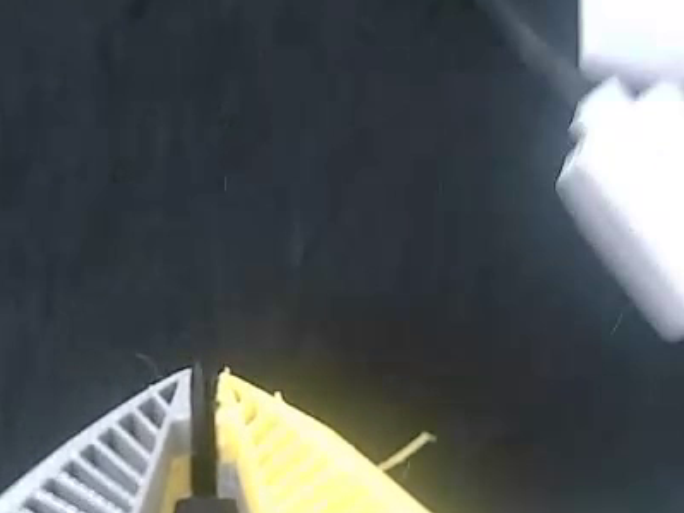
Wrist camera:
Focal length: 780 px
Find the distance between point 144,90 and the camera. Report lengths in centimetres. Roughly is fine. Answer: ~18 cm.
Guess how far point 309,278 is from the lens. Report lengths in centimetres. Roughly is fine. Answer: ~18 cm.
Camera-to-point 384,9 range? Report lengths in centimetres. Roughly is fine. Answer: ~20 cm.
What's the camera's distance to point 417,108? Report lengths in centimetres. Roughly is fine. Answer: ~19 cm.
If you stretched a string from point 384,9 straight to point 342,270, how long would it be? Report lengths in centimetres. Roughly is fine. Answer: ~7 cm.
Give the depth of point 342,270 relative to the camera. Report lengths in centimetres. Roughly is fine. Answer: ~18 cm.
